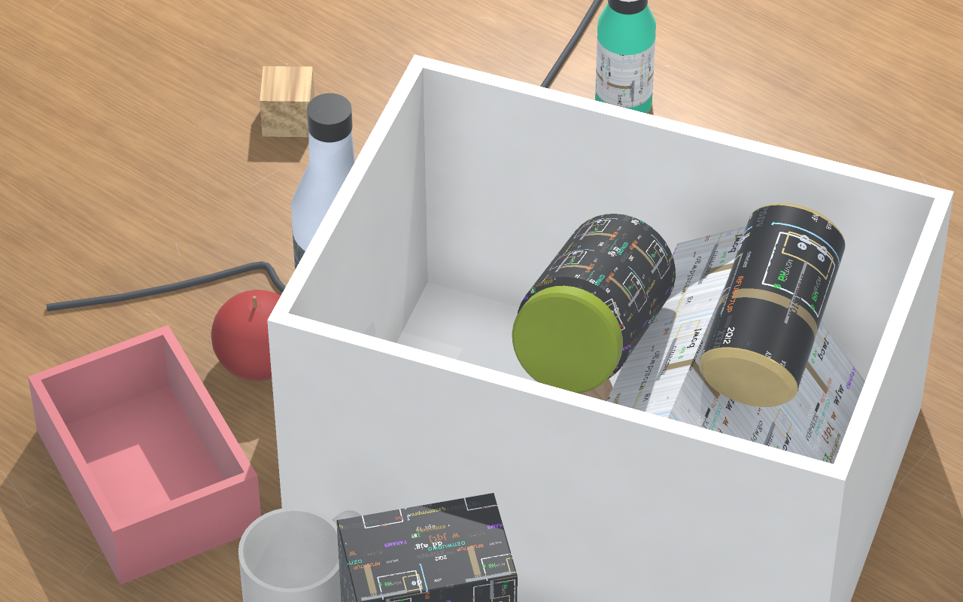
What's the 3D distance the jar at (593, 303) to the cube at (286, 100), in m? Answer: 0.49 meters
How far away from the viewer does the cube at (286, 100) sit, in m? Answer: 2.44 meters
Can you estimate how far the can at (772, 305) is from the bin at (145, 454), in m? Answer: 0.47 meters
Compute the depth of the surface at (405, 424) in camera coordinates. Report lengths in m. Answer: 2.07 meters
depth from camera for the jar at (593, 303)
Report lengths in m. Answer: 2.03 meters
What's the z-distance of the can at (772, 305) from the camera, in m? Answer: 2.06 meters
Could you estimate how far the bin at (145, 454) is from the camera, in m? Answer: 2.25 meters
